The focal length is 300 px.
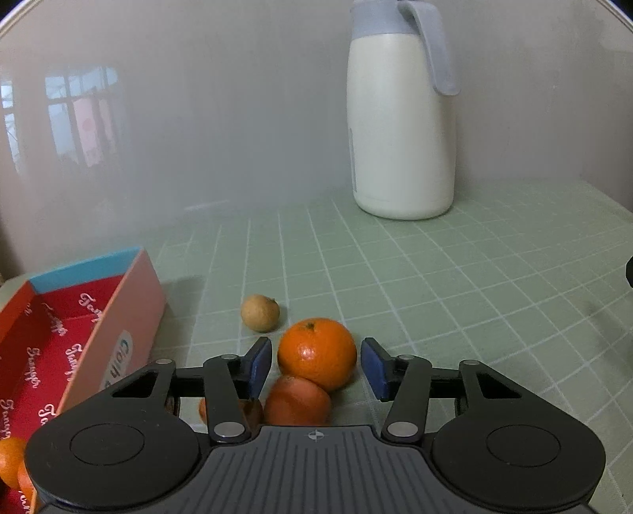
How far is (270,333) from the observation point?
205mm

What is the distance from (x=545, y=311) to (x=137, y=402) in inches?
9.98

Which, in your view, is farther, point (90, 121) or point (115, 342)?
point (90, 121)

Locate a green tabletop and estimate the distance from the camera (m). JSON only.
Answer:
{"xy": [454, 285], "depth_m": 0.224}

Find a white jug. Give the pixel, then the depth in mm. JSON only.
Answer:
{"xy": [400, 118], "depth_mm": 265}

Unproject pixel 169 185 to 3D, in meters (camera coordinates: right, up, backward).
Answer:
(-0.223, 0.134, -0.396)

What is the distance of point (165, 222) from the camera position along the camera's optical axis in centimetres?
42.5

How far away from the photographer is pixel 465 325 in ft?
0.608

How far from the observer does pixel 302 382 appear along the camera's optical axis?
13.3 cm

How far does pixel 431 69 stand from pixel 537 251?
20.8 cm

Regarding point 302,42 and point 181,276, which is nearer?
point 181,276

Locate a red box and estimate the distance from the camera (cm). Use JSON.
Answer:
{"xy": [131, 316], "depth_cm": 17.6}

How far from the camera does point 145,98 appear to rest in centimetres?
32.1

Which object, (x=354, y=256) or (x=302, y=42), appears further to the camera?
(x=302, y=42)

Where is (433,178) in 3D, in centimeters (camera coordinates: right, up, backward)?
(13.0, 10.6, -30.1)

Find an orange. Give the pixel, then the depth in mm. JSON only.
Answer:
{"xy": [316, 354], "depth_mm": 142}

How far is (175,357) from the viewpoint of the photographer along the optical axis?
0.630ft

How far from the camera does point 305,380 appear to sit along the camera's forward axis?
136 mm

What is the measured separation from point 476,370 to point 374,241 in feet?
0.731

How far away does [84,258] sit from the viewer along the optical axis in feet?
1.299

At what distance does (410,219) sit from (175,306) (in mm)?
268
